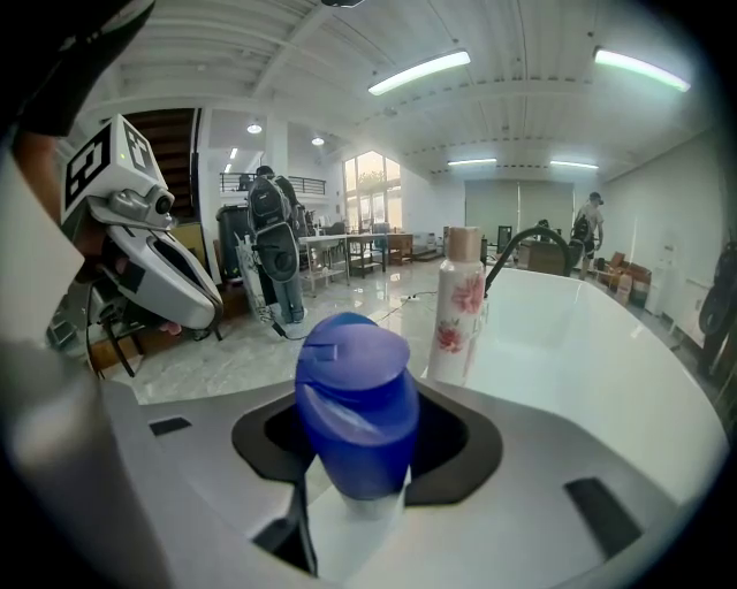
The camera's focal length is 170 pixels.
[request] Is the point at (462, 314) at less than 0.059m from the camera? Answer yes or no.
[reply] no
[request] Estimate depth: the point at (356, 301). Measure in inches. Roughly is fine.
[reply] Roughly 83in.
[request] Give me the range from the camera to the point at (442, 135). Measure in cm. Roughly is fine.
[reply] The depth is 273cm.
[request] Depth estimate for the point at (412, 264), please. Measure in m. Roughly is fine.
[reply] The depth is 4.28m.
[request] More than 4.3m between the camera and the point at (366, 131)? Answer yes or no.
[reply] no
